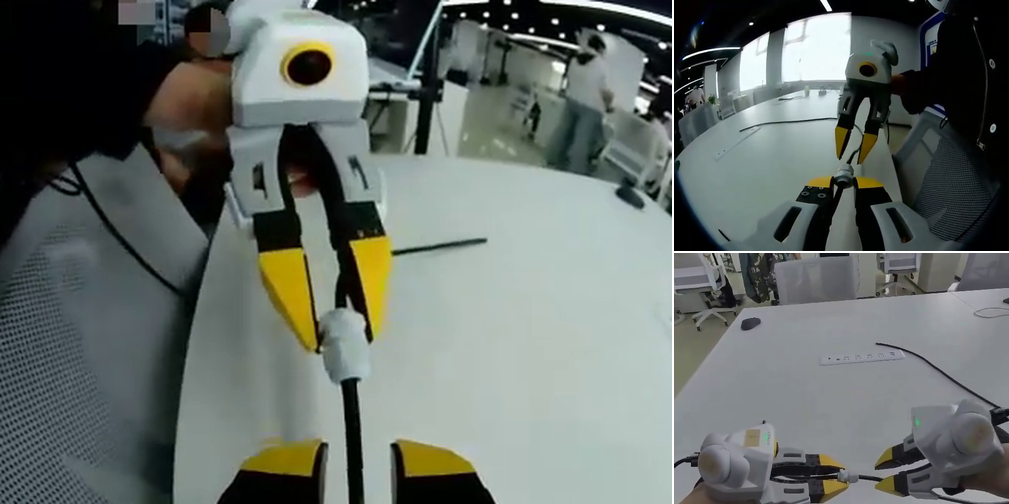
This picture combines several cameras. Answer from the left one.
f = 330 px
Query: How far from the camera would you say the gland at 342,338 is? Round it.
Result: Approx. 13 cm.
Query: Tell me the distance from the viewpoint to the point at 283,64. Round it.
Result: Approx. 14 cm.
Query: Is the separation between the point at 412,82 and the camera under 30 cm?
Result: No.
